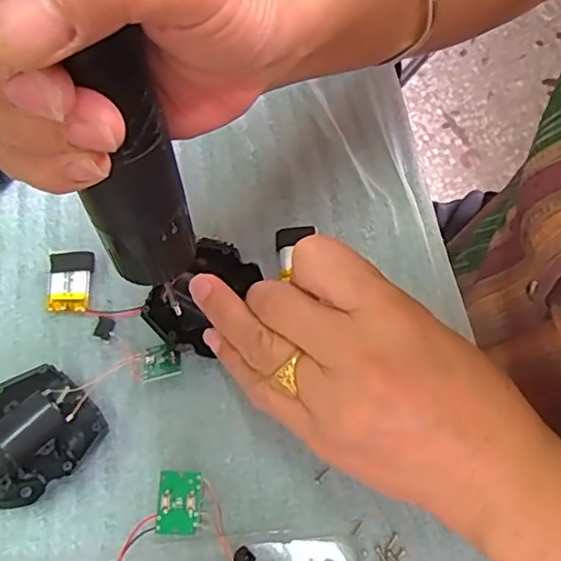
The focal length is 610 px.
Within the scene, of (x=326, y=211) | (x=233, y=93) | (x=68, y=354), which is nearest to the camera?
(x=233, y=93)

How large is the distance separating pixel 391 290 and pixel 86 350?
156mm

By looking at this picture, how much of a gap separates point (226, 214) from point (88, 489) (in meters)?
0.150

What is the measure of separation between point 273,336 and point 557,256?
0.111m

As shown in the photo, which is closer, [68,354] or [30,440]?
[30,440]

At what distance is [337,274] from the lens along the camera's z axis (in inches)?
9.25

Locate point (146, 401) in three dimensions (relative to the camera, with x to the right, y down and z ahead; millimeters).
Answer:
(-63, 57, 291)

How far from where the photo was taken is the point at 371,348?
0.222m

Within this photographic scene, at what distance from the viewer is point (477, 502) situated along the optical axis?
23.0 centimetres

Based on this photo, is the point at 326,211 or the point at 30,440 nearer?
the point at 30,440

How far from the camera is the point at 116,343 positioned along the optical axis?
30.1 centimetres

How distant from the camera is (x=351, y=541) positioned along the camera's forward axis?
0.872ft

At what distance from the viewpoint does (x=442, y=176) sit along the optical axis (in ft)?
3.885

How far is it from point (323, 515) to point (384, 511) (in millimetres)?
27

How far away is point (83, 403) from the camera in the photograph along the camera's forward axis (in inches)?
11.14

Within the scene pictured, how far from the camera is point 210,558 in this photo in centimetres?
26.0

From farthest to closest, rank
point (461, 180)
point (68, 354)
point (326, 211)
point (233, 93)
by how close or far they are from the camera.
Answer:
1. point (461, 180)
2. point (326, 211)
3. point (68, 354)
4. point (233, 93)

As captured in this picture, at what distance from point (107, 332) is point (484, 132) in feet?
3.536

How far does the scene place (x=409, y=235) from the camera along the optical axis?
326 millimetres

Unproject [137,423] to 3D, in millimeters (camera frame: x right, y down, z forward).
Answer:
(-67, 67, 287)

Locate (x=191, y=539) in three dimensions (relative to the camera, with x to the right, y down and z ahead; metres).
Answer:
(-0.038, 0.110, 0.262)

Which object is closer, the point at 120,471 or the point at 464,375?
the point at 464,375
